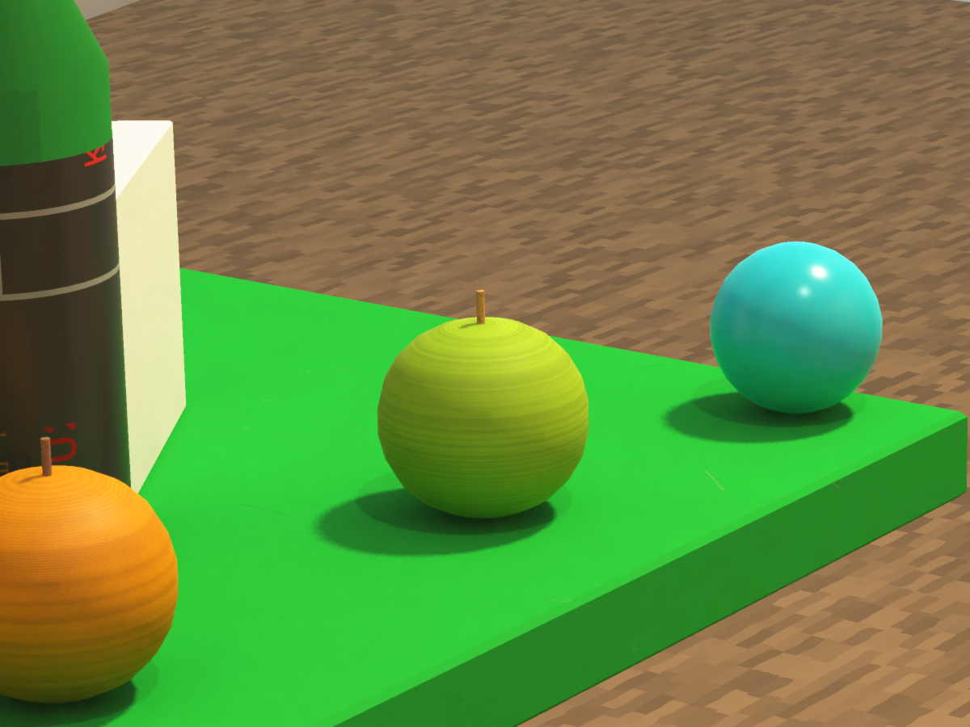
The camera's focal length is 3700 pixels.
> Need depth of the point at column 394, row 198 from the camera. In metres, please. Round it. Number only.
4.78
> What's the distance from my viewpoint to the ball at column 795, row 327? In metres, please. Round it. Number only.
1.20
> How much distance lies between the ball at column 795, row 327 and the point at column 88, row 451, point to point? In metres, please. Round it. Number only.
0.25
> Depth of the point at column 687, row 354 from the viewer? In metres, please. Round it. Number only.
4.06
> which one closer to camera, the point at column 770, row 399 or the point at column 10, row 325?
point at column 10, row 325
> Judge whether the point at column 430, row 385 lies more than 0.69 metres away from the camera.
Yes.
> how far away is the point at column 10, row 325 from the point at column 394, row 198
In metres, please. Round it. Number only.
3.73
